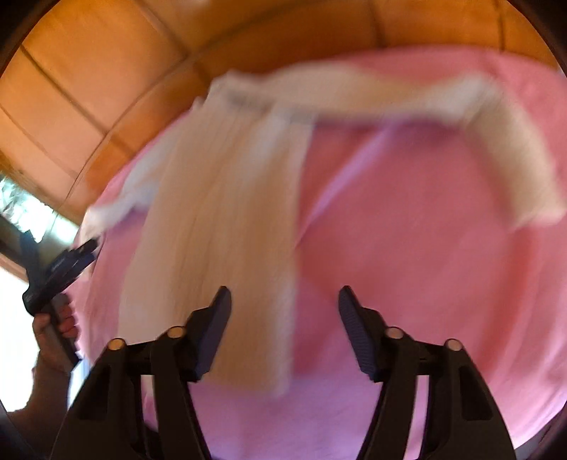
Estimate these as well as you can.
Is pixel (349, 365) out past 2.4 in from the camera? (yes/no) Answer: yes
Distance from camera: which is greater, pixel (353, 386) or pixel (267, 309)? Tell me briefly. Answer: Pixel (267, 309).
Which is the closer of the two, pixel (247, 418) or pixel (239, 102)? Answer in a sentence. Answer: The nearer one is pixel (247, 418).
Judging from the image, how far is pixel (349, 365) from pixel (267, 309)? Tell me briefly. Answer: Approximately 2.5 in.
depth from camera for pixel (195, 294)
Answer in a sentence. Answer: It's 6.6 in away.
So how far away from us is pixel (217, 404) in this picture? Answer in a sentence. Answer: The camera is 4.7 in from pixel (217, 404).
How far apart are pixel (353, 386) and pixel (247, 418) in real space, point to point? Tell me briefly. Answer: Around 2.9 in.
